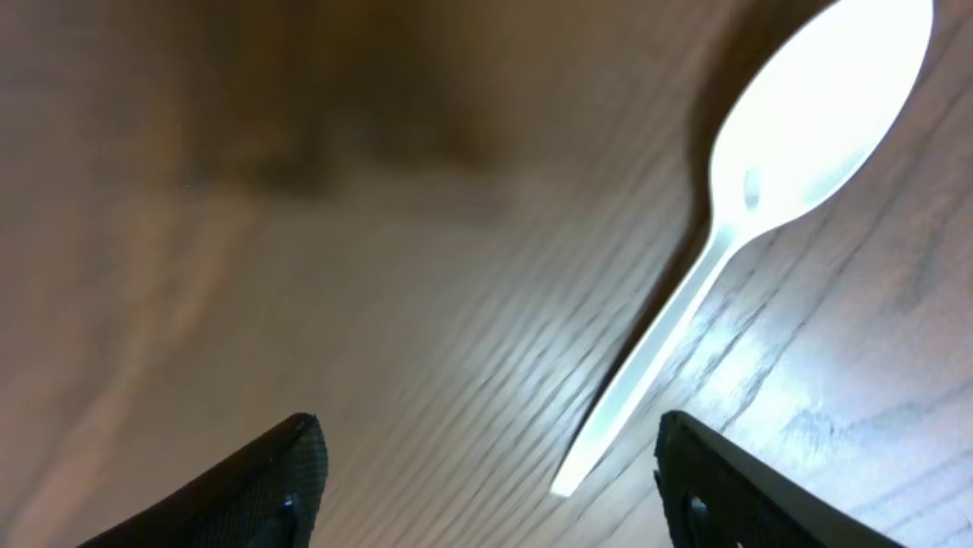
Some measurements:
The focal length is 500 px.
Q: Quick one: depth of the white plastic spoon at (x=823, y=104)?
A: roughly 0.122 m
